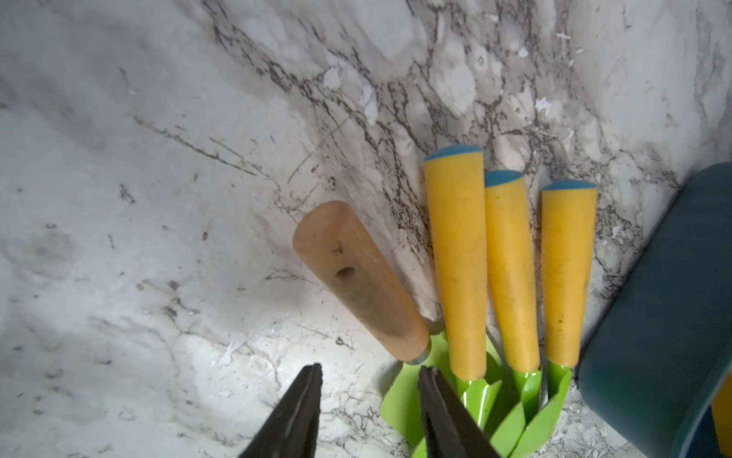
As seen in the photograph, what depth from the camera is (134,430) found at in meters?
0.103

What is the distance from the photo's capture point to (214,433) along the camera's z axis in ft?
0.378

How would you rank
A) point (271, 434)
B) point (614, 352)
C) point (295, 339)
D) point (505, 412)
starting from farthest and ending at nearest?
point (614, 352) → point (505, 412) → point (295, 339) → point (271, 434)

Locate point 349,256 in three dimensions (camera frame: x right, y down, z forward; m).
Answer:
(-0.006, 0.007, 0.080)

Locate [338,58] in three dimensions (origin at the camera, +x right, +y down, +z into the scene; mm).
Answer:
(-12, -66, 103)

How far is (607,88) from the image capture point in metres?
0.161

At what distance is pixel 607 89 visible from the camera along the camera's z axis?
0.161 metres

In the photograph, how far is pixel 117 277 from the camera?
9.2 centimetres

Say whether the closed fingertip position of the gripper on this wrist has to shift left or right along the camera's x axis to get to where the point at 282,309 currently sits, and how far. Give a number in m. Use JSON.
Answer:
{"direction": "left", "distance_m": 0.039}

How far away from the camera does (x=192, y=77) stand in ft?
0.289

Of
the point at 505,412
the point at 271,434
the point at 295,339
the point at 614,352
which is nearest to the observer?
the point at 271,434

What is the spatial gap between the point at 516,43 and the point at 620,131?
0.352 ft

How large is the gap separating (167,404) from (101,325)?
4.0 cm

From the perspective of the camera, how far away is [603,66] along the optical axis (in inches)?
6.11

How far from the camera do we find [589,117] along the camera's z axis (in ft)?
0.524

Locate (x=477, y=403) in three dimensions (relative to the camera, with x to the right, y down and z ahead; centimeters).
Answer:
(5.6, 8.3, 13.3)

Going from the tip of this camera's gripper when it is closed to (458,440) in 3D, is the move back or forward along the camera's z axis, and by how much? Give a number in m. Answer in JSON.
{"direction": "back", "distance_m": 0.034}

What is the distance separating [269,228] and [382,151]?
5.9 cm

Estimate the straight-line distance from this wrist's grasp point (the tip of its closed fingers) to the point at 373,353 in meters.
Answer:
0.043

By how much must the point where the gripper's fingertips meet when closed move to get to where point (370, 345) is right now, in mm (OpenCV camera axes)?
(1, 5, 41)

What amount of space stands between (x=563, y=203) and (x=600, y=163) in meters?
0.066

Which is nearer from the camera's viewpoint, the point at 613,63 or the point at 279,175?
the point at 279,175

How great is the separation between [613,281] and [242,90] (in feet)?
0.924

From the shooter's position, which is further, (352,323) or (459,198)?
(352,323)

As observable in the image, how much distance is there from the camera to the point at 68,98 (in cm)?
7.9

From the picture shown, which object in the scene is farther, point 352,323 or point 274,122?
point 352,323
